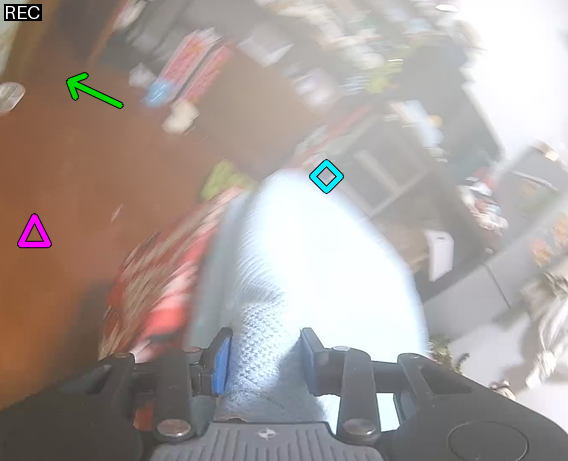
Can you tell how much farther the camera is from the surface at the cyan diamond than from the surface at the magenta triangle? Around 85 cm.
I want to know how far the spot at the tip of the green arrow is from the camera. Around 104 cm.
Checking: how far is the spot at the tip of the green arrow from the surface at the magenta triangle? Around 85 cm.
